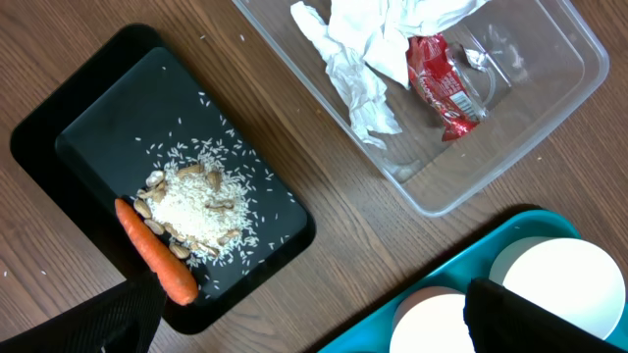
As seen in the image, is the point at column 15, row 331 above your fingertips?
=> no
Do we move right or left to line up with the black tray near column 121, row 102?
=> left
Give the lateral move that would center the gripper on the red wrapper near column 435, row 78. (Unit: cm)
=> 11.6 cm right
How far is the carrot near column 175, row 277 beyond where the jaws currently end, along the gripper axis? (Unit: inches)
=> roughly 6.9 in
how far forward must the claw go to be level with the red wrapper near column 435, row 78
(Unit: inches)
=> roughly 9.8 in
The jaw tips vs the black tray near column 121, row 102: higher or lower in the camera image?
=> lower
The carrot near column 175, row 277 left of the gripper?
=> yes
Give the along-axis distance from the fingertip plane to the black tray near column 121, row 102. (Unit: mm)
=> roughly 261 mm
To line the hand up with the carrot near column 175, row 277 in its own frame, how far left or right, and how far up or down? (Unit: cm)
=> 14.4 cm left and 16.5 cm down
